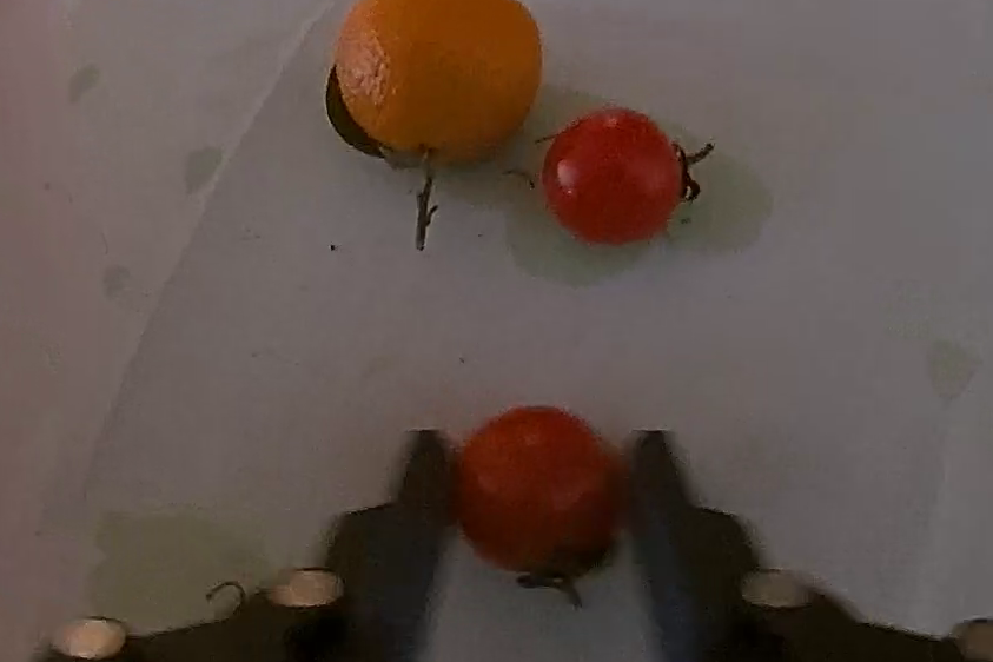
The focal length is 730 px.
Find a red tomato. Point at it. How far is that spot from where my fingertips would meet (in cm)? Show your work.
Where the fingertips would meet: pixel (544, 457), depth ~ 12.9 cm
Red tomato: pixel (537, 483), depth ~ 10.5 cm
Forward = object depth - fingertip depth = 10.5 - 12.9 = -2.4 cm
Right of the fingertips ~ -0.1 cm
Down from the fingertips ~ -0.3 cm
Total distance = sqrt(forward**2 + right**2 + down**2) = sqrt((-2.4)**2 + (-0.1)**2 + (-0.3)**2) = 2.4 cm
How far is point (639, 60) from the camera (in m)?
0.161
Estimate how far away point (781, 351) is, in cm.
13.1
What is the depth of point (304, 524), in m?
0.128
